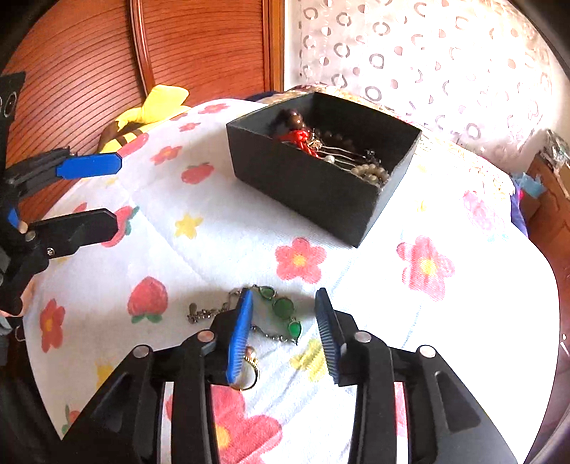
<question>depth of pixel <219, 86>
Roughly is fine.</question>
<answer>about 32 inches</answer>
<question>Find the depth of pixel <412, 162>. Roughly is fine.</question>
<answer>about 9 inches</answer>
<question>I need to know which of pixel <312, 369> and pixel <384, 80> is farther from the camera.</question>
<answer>pixel <384, 80></answer>
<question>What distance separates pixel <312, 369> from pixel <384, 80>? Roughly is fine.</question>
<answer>about 81 inches</answer>
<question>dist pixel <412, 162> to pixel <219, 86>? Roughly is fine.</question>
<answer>about 39 inches</answer>
